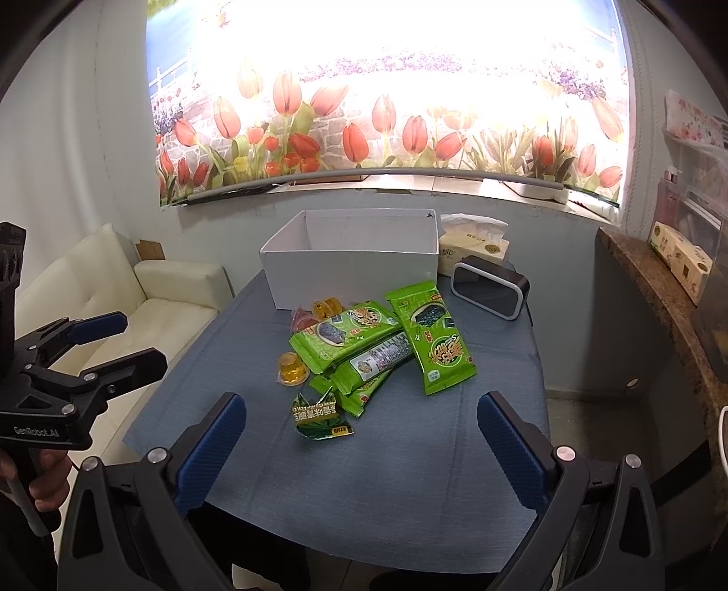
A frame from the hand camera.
Would getting the small green packet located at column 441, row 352 to the tulip-printed blind involve moving it closer to the camera or farther from the camera? -> farther
In this photo, would you say the tissue box located at column 456, row 247 is down or up from the tulip-printed blind? -> down
hey, in this photo is the tulip-printed blind on the left or right side of the small green packet? -> left
Answer right or left: where is the tulip-printed blind relative to the tissue box located at column 456, row 247 in the photo? -> left
